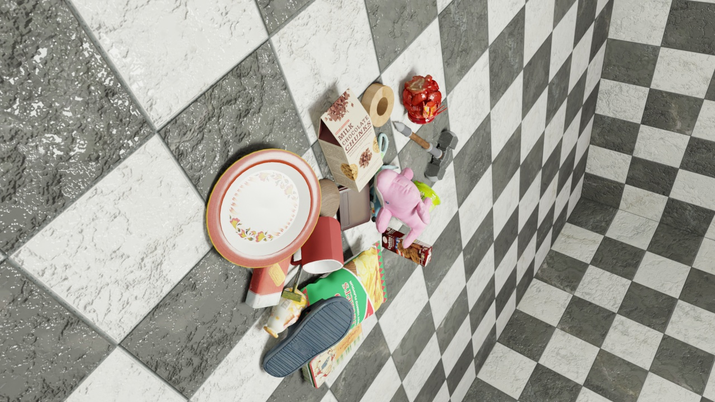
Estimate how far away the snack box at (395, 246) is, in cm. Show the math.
Opposite edges: (382, 235), (431, 258)
Real size ≈ 14.7 cm
Size in the image = √((431 − 382)² + (258 − 235)²) = 54 px
Focal length ≈ 510 px
Distance from the camera = focal length × real size ÷ size in the image = 510 × 14.7 ÷ 54 = 138.8 cm
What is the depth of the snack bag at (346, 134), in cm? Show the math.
Opposite edges: (333, 103), (366, 184)
Real size ≈ 18.4 cm
Size in the image = √((366 − 333)² + (184 − 103)²) = 87 px
Distance from the camera = focal length × real size ÷ size in the image = 510 × 18.4 ÷ 87 = 107.9 cm
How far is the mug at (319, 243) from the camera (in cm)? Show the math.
Opposite edges: (320, 216), (319, 274)
Real size ≈ 12.2 cm
Size in the image = √((320 − 319)² + (274 − 216)²) = 58 px
Distance from the camera = focal length × real size ÷ size in the image = 510 × 12.2 ÷ 58 = 107.3 cm
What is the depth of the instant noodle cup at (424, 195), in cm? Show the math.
Opposite edges: (416, 180), (426, 224)
Real size ≈ 12.4 cm
Size in the image = √((426 − 416)² + (224 − 180)²) = 45 px
Distance from the camera = focal length × real size ÷ size in the image = 510 × 12.4 ÷ 45 = 140.5 cm
